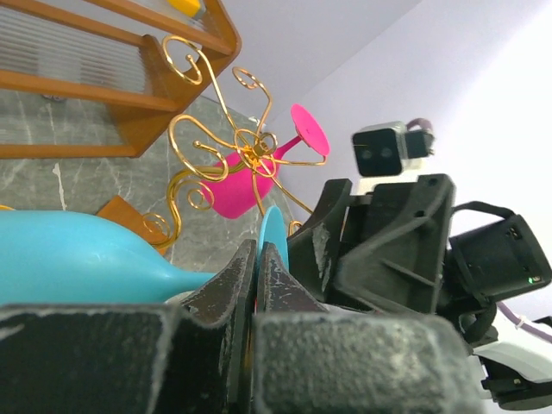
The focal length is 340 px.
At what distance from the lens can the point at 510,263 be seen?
25.5 cm

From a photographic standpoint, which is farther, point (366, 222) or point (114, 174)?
point (114, 174)

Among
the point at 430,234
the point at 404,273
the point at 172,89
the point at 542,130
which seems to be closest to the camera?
the point at 404,273

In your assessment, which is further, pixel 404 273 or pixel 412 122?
pixel 412 122

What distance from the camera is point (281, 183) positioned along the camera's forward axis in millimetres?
1070

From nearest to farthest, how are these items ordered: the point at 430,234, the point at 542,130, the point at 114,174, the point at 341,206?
the point at 430,234, the point at 341,206, the point at 114,174, the point at 542,130

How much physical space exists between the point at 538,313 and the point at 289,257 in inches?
28.56

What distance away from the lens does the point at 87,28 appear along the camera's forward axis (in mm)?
473

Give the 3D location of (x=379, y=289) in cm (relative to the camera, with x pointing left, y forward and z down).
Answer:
(-5.7, 18.2, 4.3)

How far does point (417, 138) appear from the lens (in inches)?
10.56

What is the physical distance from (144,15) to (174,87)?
0.197m

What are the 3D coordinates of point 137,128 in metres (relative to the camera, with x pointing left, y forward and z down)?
(0.249, 0.608, -0.146)

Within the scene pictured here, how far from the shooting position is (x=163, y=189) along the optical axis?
65.6cm

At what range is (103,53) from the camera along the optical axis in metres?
0.511

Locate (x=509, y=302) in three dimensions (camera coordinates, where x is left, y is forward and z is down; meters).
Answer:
(-0.497, 0.709, 0.197)

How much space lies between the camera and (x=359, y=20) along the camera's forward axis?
33.07 inches

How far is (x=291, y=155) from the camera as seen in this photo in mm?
1057

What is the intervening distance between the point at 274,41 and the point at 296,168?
1.193 ft

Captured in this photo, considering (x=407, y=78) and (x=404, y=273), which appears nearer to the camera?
(x=404, y=273)

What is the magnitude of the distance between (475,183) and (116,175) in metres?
0.747

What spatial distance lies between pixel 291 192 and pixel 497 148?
54.2 cm

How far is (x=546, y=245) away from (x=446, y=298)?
1.818 ft

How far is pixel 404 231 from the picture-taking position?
0.198 meters
